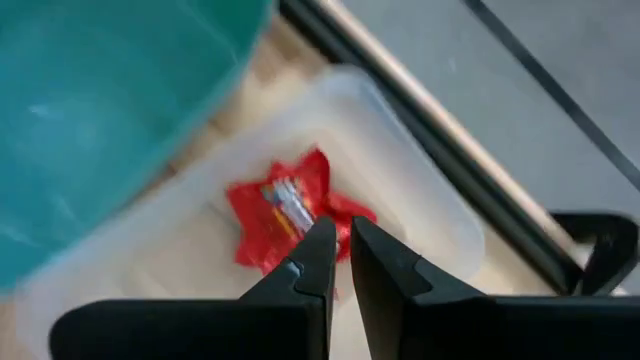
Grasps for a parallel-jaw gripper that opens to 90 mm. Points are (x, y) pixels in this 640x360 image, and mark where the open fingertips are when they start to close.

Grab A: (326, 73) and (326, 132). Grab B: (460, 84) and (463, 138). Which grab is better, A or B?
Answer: A

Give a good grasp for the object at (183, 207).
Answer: [[233, 124], [316, 238]]

